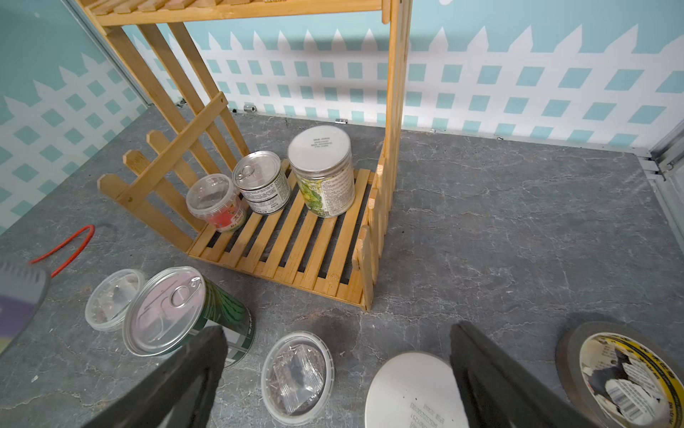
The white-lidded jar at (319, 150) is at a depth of 31.8 centimeters.
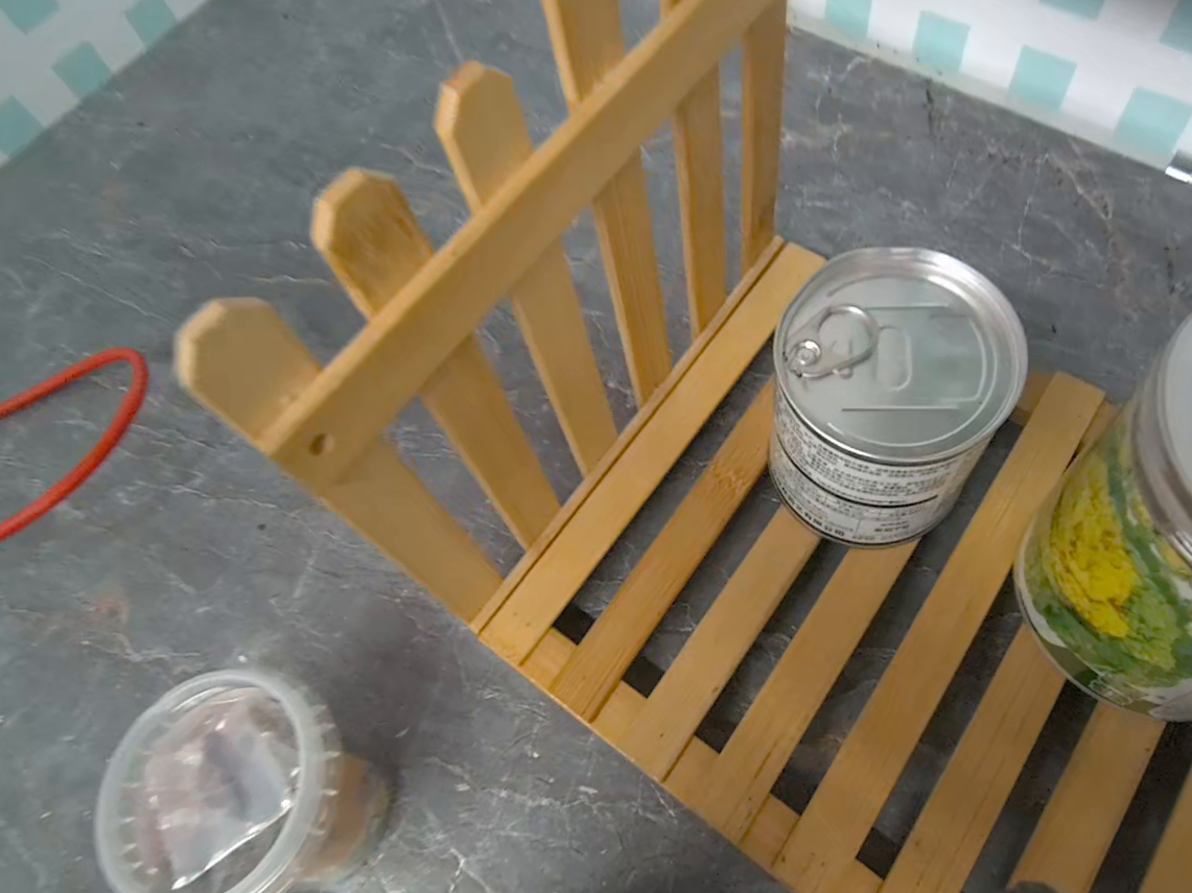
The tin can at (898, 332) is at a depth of 22.4 centimeters.
